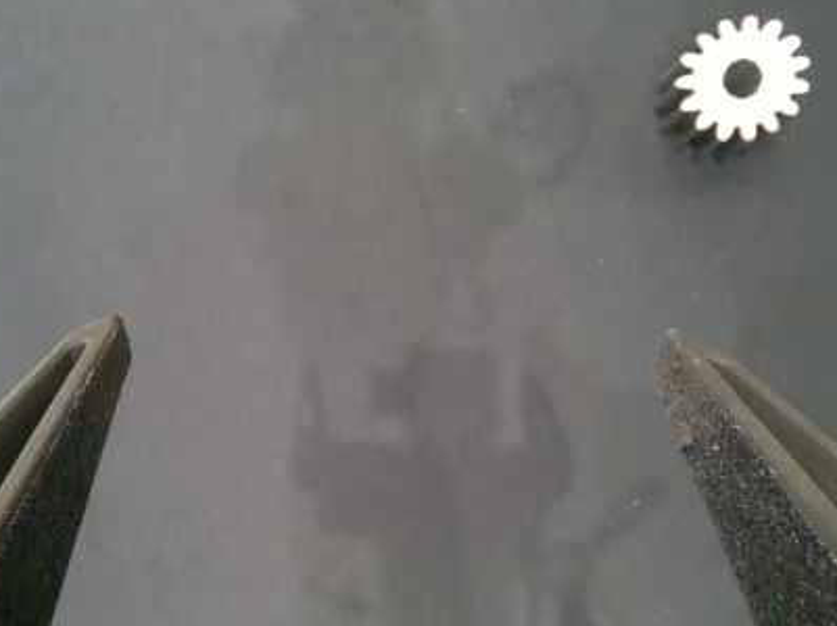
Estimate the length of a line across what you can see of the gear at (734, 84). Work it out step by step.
True size ≈ 4.5 cm
Edges: (693, 52), (779, 121)
Size in the image = √((779 − 693)² + (121 − 52)²) = 110 px
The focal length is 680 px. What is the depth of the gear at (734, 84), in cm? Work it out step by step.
Depth = focal length × true size ÷ size in the image = 680 × 4.5 ÷ 110 = 27.8 cm
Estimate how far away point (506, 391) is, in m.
0.33
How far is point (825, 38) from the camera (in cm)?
29.7
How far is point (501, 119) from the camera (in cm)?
31.9
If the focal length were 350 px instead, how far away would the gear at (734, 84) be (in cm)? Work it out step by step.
Depth = focal length × true size ÷ size in the image = 350 × 4.5 ÷ 110 = 14.3 cm
